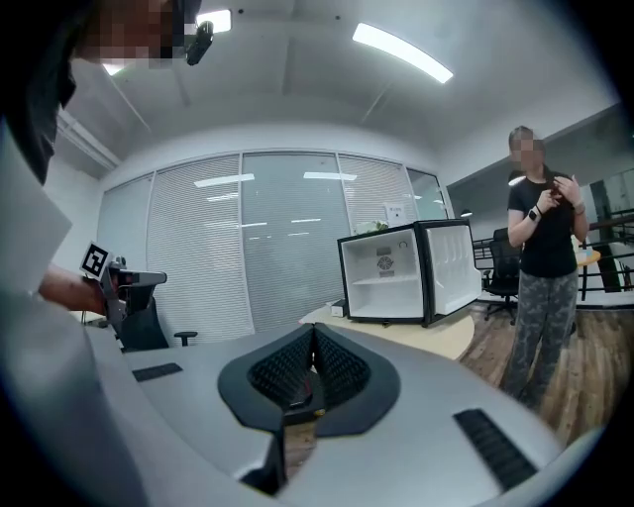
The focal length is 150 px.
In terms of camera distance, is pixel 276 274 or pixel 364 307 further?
pixel 276 274

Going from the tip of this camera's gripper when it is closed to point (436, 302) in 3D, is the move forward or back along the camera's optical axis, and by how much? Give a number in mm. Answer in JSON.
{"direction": "forward", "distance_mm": 433}

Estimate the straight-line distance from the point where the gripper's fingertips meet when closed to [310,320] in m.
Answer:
0.959

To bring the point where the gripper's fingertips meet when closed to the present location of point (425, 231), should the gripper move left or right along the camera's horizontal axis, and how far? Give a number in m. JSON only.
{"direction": "right", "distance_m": 0.474}

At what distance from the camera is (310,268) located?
1443 millimetres

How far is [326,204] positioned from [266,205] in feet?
2.013

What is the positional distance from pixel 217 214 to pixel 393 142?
267.8 centimetres

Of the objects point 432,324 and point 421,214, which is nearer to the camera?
point 432,324

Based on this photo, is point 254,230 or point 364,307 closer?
point 364,307

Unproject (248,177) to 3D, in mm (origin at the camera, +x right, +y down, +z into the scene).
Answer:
(-720, -792, 1388)

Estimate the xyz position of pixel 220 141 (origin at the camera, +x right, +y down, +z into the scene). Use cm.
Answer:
(-113.9, -132.6, 133.8)

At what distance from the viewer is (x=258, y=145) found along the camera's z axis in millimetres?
1437

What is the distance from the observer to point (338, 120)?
5.683 feet

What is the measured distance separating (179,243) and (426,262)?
6.200 feet

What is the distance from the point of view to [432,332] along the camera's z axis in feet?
1.716

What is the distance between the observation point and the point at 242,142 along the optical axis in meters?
1.398

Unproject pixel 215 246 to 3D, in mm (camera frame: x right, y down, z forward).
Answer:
(-944, -71, 1239)

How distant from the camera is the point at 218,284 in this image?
1.209 m

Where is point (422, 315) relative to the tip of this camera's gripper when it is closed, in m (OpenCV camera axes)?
(0.507, 0.241, 0.494)

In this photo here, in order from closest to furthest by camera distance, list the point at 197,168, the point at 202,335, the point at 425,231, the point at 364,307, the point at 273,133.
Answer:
1. the point at 425,231
2. the point at 364,307
3. the point at 202,335
4. the point at 197,168
5. the point at 273,133

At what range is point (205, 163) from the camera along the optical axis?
4.191ft

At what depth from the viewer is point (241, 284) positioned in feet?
4.143

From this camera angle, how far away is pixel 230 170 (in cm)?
134.1

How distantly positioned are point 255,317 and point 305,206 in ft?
3.898

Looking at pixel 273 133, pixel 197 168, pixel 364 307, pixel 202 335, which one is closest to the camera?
pixel 364 307

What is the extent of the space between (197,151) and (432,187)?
350.3 centimetres

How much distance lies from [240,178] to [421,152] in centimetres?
294.0
